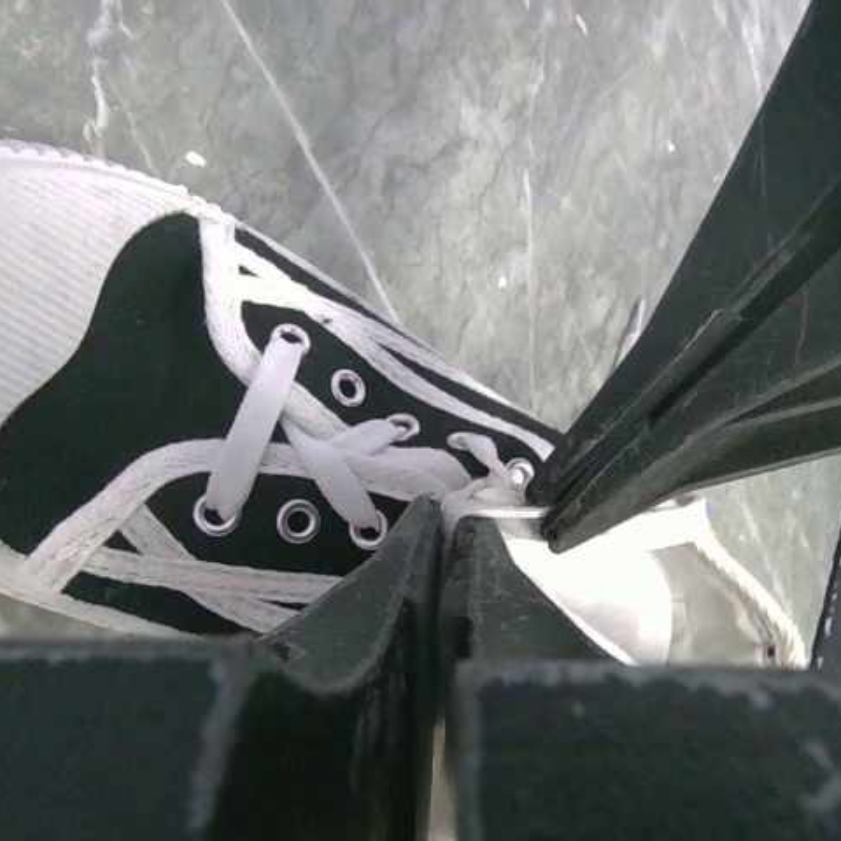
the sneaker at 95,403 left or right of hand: left
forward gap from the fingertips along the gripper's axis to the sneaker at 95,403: 0.4 in
